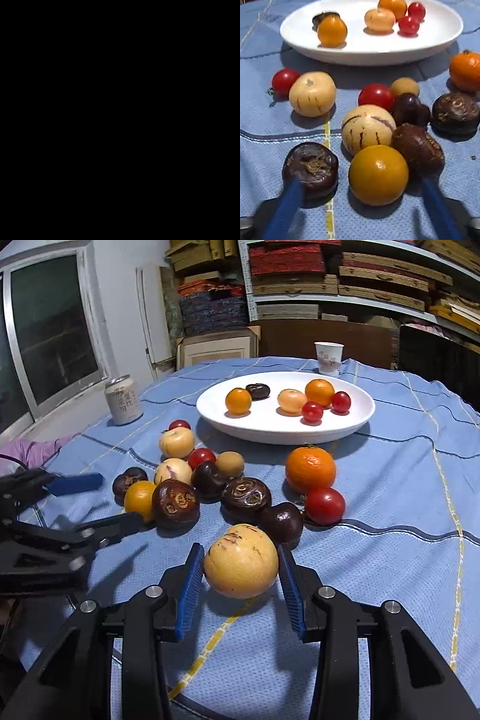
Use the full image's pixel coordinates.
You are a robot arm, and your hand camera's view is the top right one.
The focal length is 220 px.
is the smooth yellow-orange fruit at pixel (377, 175) over 1 centimetre wide
Return a boolean. Answer: True
Give me the depth of the wrinkled dark purple fruit at pixel (310, 170). Answer: 14.0 centimetres
